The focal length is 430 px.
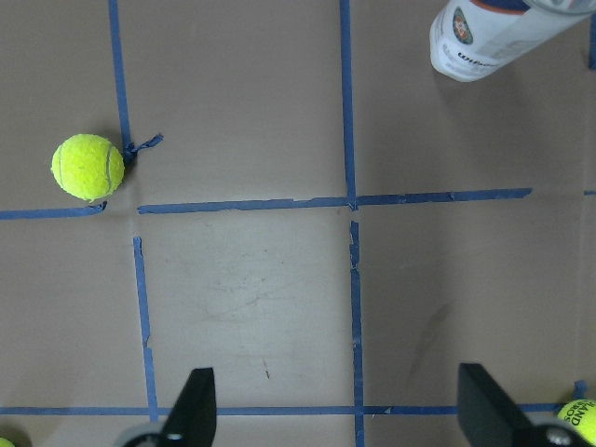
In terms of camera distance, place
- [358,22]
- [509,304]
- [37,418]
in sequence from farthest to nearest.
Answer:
[37,418], [509,304], [358,22]

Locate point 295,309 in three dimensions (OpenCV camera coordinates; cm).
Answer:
(-0.7, 9.7, 48.2)

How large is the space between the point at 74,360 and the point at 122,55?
35.4 centimetres

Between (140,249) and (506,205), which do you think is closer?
(506,205)

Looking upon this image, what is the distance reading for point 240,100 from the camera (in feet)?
1.49

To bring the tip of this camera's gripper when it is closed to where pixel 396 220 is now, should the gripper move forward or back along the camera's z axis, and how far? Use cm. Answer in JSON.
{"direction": "forward", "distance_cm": 30.0}

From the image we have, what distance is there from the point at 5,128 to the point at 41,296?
0.638 feet

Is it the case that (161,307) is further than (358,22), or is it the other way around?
(161,307)

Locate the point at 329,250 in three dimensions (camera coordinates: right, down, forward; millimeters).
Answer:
(30, 31, 470)

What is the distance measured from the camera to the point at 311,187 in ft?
1.51

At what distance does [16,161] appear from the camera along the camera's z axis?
479mm

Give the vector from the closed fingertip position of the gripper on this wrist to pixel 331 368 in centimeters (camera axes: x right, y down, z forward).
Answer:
(2.2, 10.7, 32.8)

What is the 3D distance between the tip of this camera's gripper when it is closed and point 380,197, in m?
0.32

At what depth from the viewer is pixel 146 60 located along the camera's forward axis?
454 mm

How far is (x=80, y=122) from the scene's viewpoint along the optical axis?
0.47 meters

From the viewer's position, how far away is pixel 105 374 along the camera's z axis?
1.670 ft

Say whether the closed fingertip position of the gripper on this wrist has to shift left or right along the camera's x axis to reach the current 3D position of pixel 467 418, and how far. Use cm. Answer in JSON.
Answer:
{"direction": "right", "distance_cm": 4.2}

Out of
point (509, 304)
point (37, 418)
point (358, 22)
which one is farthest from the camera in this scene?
point (37, 418)

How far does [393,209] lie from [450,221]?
0.200 feet

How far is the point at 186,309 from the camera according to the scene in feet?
1.61

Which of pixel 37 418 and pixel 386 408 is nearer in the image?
pixel 386 408

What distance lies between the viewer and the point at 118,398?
1.681 feet

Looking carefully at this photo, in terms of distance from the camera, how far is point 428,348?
18.81 inches

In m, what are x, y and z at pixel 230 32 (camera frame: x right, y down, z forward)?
(-0.074, -0.197, 0.445)

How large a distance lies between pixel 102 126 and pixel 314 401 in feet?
1.27

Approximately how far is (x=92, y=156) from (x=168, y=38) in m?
0.15

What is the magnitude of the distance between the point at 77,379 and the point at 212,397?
0.46 meters
